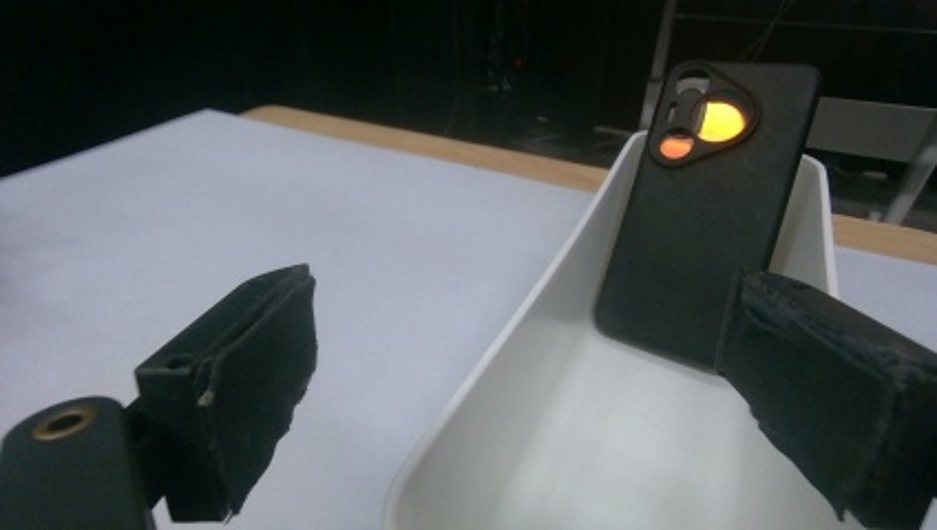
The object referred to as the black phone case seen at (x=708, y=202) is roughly 16 cm long.
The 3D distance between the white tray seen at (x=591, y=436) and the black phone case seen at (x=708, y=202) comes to 13 cm.
